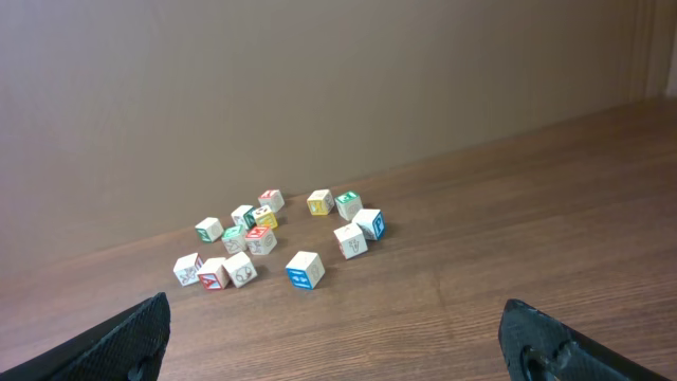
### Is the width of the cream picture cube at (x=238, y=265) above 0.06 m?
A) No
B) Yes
A) No

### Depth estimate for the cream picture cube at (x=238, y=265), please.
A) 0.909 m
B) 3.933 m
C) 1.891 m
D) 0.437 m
D) 0.437 m

